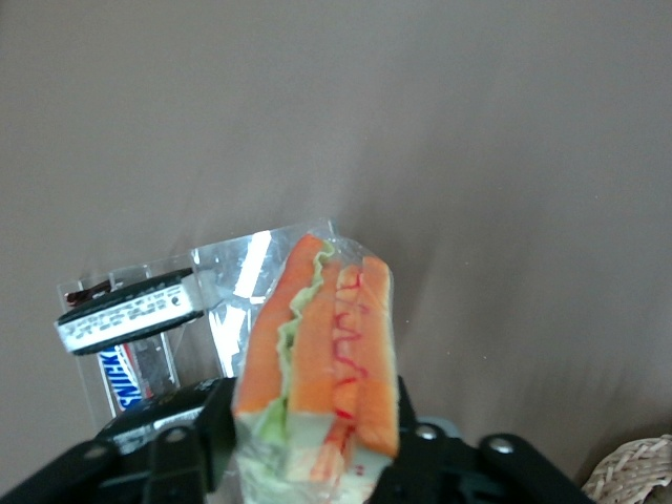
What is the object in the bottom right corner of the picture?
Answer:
It is part of something woven in a pale, cream-coloured material, like the edge of a basket.
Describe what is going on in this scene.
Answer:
A black gripper is at the bottom of the view, with a toy-like hot dog or sandwich in clear plastic wrapping between its fingers. To the left is a clear plastic item with black-and-white labelled parts and some blue and white lettering. Behind them is a plain greyish-brown surface, with a bit of pale woven material in the bottom right corner.
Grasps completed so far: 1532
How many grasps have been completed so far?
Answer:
1532 grasps
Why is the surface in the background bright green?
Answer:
The background surface isn't green; it is a plain greyish-brown.
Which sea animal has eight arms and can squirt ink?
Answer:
An octopus
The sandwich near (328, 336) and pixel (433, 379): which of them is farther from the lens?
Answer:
pixel (433, 379)
